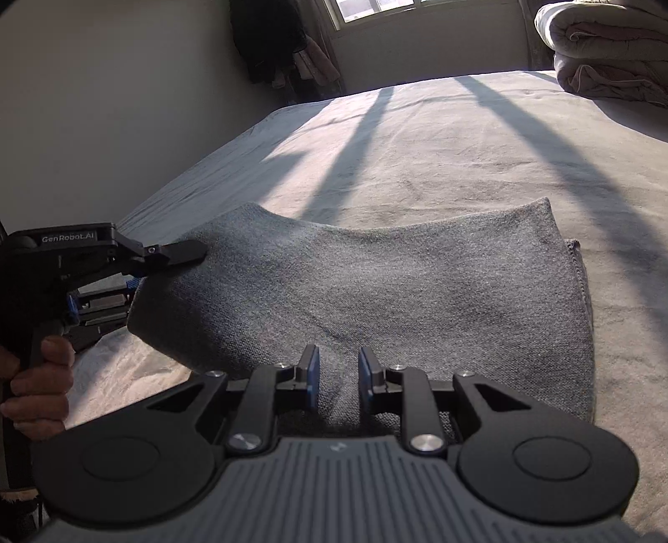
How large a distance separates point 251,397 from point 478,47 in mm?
2489

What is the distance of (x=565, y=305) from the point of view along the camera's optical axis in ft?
0.494

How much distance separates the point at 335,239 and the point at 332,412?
140 mm

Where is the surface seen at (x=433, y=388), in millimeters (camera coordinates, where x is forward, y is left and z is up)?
(89, -30, -34)

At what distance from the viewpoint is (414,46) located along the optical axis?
5.925 feet

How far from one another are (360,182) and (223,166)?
0.707m

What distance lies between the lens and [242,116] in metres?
2.110

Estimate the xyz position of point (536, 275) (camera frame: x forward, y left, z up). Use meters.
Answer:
(0.172, -0.130, 0.001)

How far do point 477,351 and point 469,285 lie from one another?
52mm

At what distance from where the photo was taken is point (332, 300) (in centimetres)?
19.5

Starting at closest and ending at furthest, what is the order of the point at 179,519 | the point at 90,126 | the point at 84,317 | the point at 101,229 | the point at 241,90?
the point at 179,519
the point at 101,229
the point at 84,317
the point at 90,126
the point at 241,90

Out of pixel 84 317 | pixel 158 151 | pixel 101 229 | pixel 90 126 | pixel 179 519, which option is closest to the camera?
pixel 179 519

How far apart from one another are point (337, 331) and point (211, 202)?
1.831 ft

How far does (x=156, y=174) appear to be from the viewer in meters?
1.586

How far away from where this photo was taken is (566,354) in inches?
5.16

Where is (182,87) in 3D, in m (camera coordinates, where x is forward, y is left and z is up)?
(1.622, 1.041, 1.283)

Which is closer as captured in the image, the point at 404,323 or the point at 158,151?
the point at 404,323

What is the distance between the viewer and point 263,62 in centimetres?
195.7

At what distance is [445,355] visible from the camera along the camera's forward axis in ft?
0.505

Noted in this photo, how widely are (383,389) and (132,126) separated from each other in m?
2.006

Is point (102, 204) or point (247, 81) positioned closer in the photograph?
point (102, 204)

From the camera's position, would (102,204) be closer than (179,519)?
No

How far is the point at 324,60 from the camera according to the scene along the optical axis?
2.029 metres
